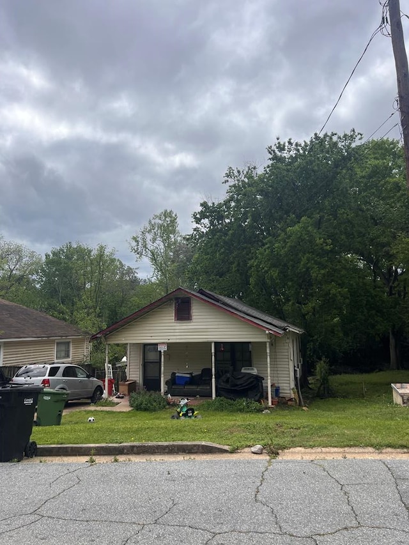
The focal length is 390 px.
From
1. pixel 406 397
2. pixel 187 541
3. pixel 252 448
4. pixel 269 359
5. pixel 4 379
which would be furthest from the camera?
pixel 269 359

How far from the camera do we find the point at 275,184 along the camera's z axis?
66.4 ft

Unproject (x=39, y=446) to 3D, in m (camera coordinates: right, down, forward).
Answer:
(-2.94, 3.12, 7.03)

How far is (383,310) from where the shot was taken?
21.8m

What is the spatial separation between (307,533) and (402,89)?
851cm

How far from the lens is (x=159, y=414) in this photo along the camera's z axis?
12.0 metres

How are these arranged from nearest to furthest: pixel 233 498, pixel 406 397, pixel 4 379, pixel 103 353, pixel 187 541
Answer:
pixel 187 541
pixel 233 498
pixel 4 379
pixel 406 397
pixel 103 353

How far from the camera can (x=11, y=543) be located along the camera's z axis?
3.67m

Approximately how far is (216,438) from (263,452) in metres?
1.08

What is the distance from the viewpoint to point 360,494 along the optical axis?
4.54 meters

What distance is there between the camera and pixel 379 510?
4109 mm

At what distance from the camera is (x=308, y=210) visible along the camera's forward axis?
2008 centimetres

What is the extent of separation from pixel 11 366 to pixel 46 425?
10.1m

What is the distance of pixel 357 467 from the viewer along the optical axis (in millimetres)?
5559

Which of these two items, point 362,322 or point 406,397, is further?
point 362,322

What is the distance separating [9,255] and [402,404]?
1650 inches

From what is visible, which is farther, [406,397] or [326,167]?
[326,167]

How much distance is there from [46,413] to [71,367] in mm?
5158

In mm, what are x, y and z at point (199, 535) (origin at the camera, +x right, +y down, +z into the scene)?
(-45, 2491, 3730)

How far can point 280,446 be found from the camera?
22.1 feet

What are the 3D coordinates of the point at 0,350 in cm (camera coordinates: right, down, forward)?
(-938, 358, 1808)

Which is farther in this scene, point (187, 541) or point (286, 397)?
point (286, 397)

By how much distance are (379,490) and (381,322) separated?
59.6ft
